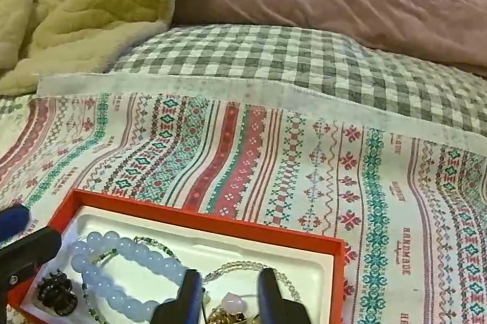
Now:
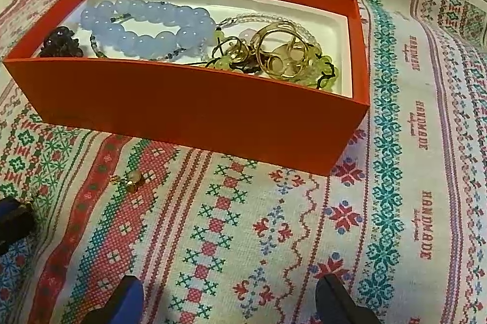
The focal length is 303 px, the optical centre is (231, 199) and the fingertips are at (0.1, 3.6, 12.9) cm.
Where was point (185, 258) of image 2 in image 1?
out of view
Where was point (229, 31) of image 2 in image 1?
[214, 288]
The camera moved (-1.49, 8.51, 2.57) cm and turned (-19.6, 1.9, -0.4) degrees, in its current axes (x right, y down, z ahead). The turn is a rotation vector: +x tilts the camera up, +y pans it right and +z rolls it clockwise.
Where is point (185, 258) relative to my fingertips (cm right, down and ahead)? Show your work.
Same point in image 1: out of view, so can't triangulate
Depth by eye ≈ 13.6 cm
Right of the camera = (x − centre x) × depth ÷ focal length = (185 − 231) × 13.6 ÷ 303 = -2.1 cm
Down from the camera = (y − centre y) × depth ÷ focal length = (258 − 199) × 13.6 ÷ 303 = 2.6 cm
From the fingertips = (right, down, depth) − fingertips = (-2.1, 2.6, 13.6) − (0.1, 3.6, 12.9) = (-2.2, -1.0, 0.7) cm
Between the fingers? maybe
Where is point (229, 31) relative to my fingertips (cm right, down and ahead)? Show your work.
Same point in image 1: (214, 288)
Lens distortion: too large to triangulate
Depth by eye ≈ 14.9 cm
Right of the camera ≈ -0.1 cm
Down from the camera ≈ -9.3 cm
From the fingertips = (right, down, depth) − fingertips = (-0.1, -9.3, 14.9) − (0.1, 3.6, 12.9) = (-0.2, -12.9, 2.0) cm
Between the fingers? no
